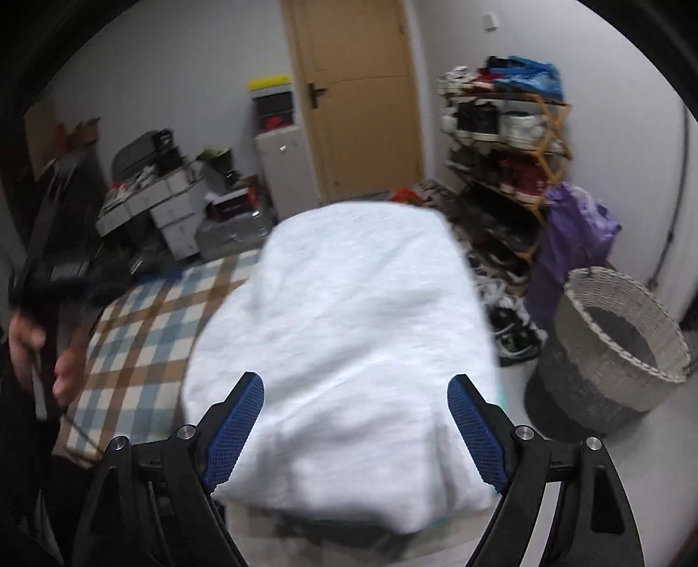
Q1. Work out which of pixel 161,173 and pixel 328,167 is closer to the camera.
A1. Of pixel 161,173 and pixel 328,167, the camera is closer to pixel 161,173.

Q2. I'd like to know the distance between pixel 483,194 and pixel 404,161.
A2. The vector from pixel 483,194 to pixel 404,161 has a length of 1.17 m.

Q3. How far does the camera sit from pixel 404,161?
A3. The distance between the lens and pixel 404,161 is 2.05 m.

Q4. Between pixel 161,173 and pixel 236,100, how far is it?
A4. Pixel 236,100 and pixel 161,173 sit about 0.78 m from each other.

Q5. Tell me the distance from the viewpoint to pixel 241,228.
A5. The depth of pixel 241,228 is 1.46 m.

Q6. Which one is deeper in the image, pixel 330,495 or pixel 483,194?
A6. When pixel 483,194 and pixel 330,495 are compared by camera distance, the farther is pixel 483,194.

Q7. i need the depth for pixel 236,100
A7. Pixel 236,100 is at a depth of 1.46 m.

